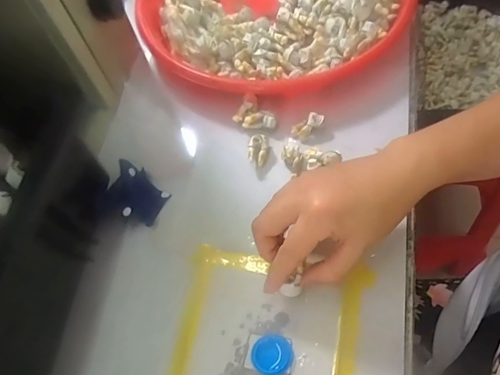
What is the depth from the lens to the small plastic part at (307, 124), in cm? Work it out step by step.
Edge pixels: (293, 138), (322, 114)
Actual span parallel to the image plane ≈ 3.5 cm
Span in the image = sqrt((322 - 293)^2 + (138 - 114)^2) = 38 px
Focal length ≈ 400 px
Depth = focal length * actual span / span in the image = 400 * 3.5 / 38 = 36.8 cm
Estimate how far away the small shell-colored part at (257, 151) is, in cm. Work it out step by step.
Edge pixels: (258, 133), (258, 169)
Actual span parallel to the image plane ≈ 3.3 cm
Span in the image = 169 - 133 = 36 px
Depth = focal length * actual span / span in the image = 400 * 3.3 / 36 = 36.7 cm
